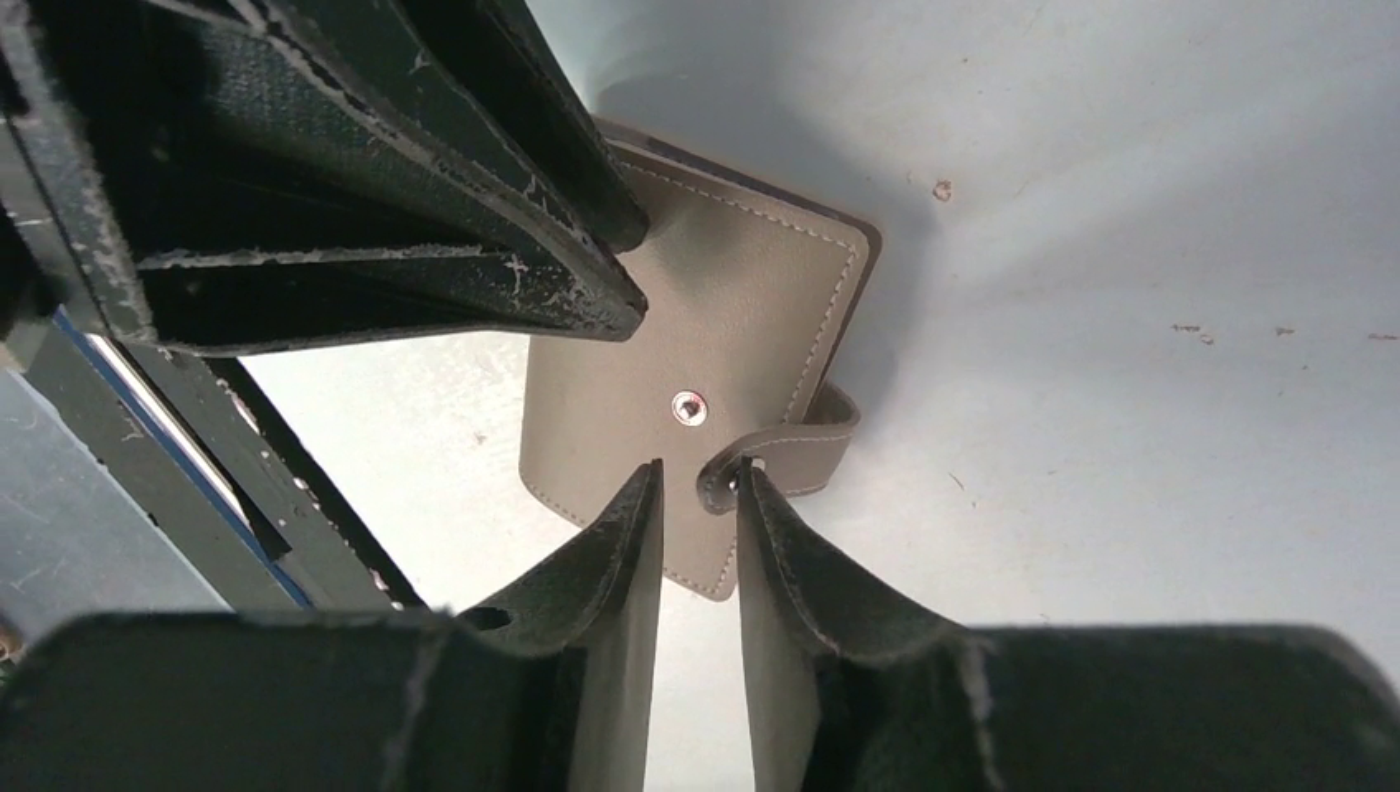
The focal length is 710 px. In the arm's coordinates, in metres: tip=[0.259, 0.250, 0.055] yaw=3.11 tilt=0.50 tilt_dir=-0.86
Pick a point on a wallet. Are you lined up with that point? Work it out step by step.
Wallet: pixel (707, 395)
Spot straight below the gripper: (727, 429)
Gap right in the image ≈ -0.005 m
Gap up in the image ≈ 0.007 m
Image right, in the arm's axes = (cos(yaw), sin(yaw)) = (cos(3.11), sin(3.11)) = (-1.000, 0.032)
Image up, in the arm's axes = (-sin(yaw), cos(yaw)) = (-0.032, -1.000)
Move = gap right × image right + gap up × image up = -0.005 × (-1.000, 0.032) + 0.007 × (-0.032, -1.000) = (0.005, -0.007) m
New position = tip + move = (0.259, 0.250) + (0.005, -0.007) = (0.264, 0.243) m
Length of the move = √(0.005² + (-0.007)²) = 0.009 m
Lined up (within 0.02 m)? 0.009 < 0.02, so yes
